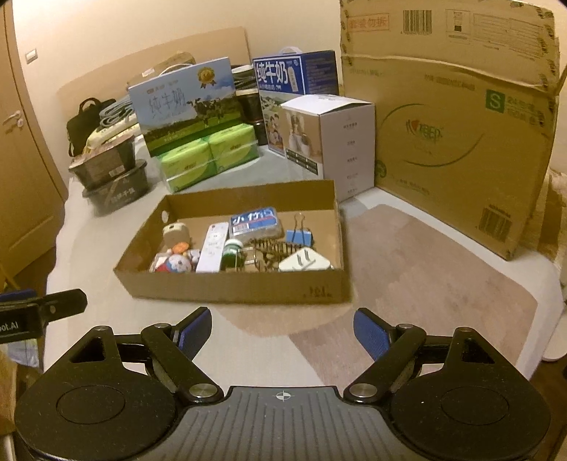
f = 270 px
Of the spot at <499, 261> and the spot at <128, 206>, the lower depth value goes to the spot at <499, 261>.
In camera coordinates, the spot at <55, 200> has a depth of 53.0in.
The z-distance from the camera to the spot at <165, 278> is 13.2in.
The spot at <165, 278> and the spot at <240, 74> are 54.6in apart.
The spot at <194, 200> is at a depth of 20.0in.
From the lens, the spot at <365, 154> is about 19.1in away.
